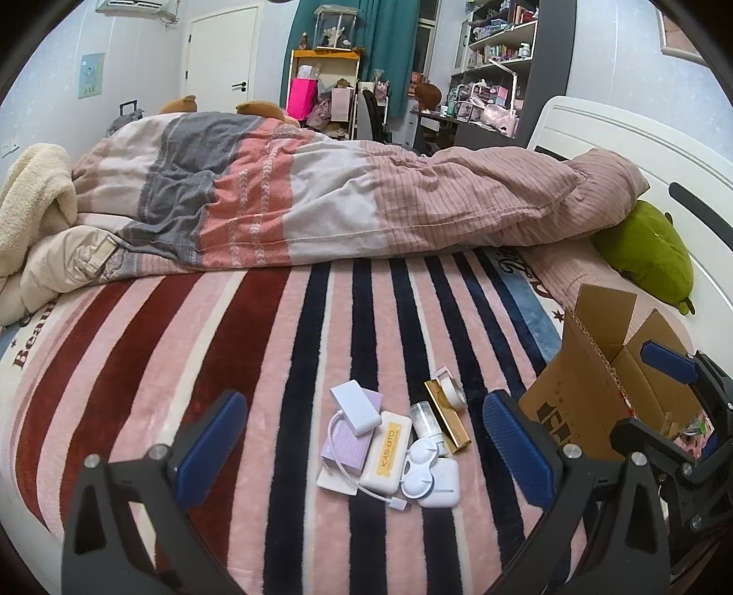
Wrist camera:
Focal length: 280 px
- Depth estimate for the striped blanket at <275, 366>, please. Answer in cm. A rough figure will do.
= 30
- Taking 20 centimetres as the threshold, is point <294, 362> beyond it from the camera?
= Yes.
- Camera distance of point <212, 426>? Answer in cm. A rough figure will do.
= 8
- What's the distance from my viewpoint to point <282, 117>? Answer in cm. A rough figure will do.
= 59
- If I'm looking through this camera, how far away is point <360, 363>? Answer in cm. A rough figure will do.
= 33
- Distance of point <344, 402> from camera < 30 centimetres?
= Yes.
